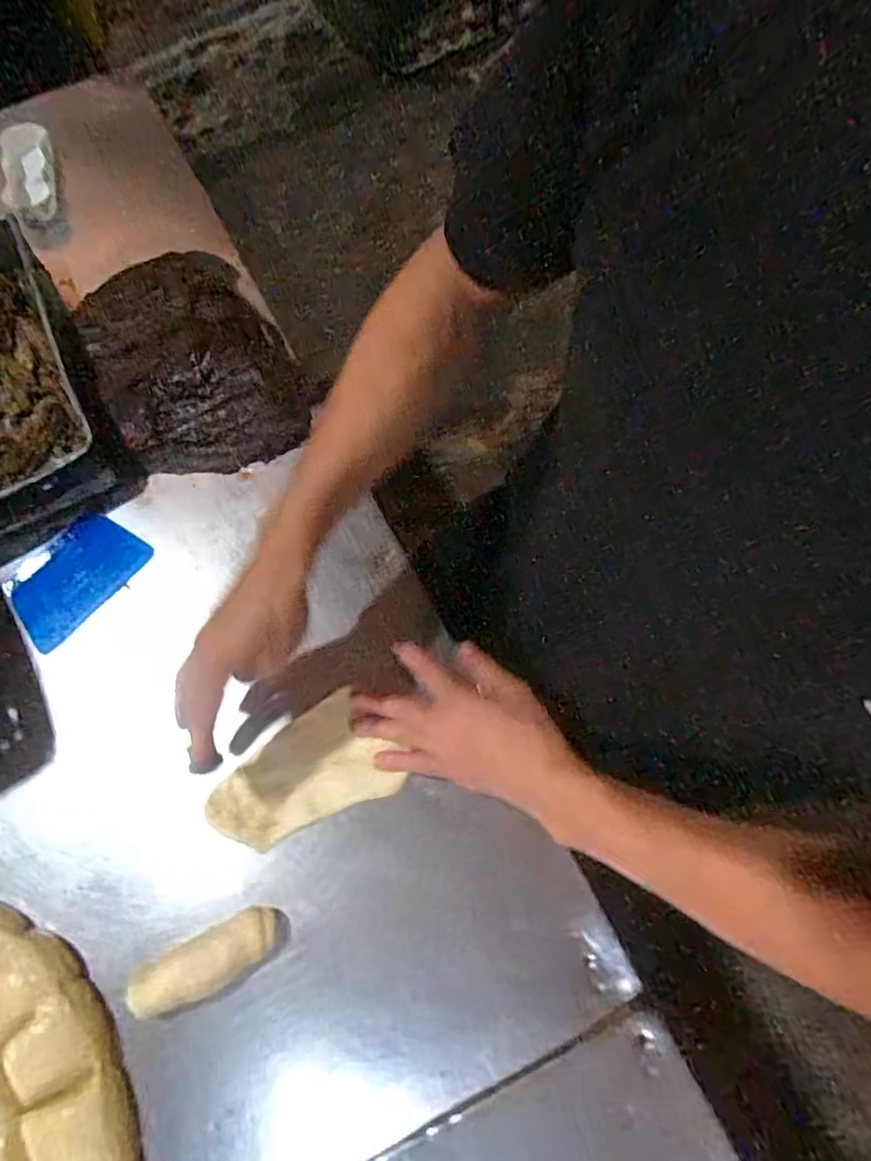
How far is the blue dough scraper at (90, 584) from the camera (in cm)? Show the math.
Edge pixels: (29, 640), (141, 538)
Physical span ≈ 14.1 cm
Span in pixels = √((141 - 29)² + (640 - 538)²) = 151 px
Focal length ≈ 600 px
Depth = focal length × physical span / span in pixels = 600 × 14.1 / 151 = 56.0 cm
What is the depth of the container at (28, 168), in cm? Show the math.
Edge pixels: (26, 122), (33, 228)
Physical span ≈ 13.1 cm
Span in pixels = √((33 - 26)² + (228 - 122)²) = 106 px
Depth = focal length × physical span / span in pixels = 600 × 13.1 / 106 = 74.2 cm
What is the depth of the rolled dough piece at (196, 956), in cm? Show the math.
Edge pixels: (126, 1007), (285, 923)
Physical span ≈ 12.6 cm
Span in pixels = √((285 - 126)² + (1007 - 923)²) = 180 px
Depth = focal length × physical span / span in pixels = 600 × 12.6 / 180 = 42.0 cm
